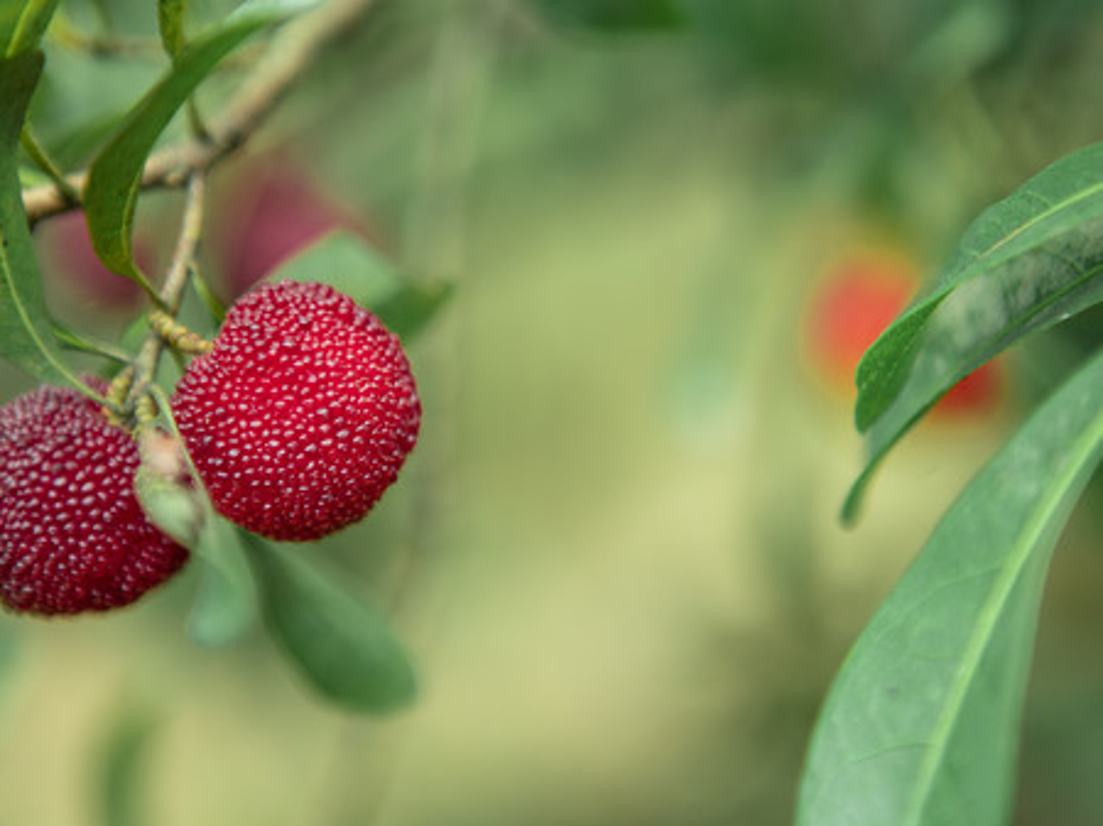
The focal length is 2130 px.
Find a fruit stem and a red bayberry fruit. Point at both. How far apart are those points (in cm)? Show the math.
Fruit stem: at (170, 290), depth ≈ 21.2 cm
Red bayberry fruit: at (297, 413), depth ≈ 20.4 cm
Offset across the image ≈ 1.8 cm
Depth offset = 21.2 - 20.4 = 0.8 cm
Straight-line distance = sqrt(offset across the image^2 + depth offset^2) = sqrt(1.8^2 + 0.8^2) = 2.0 cm
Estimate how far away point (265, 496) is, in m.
0.204
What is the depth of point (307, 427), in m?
0.204
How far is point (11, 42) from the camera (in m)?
0.192
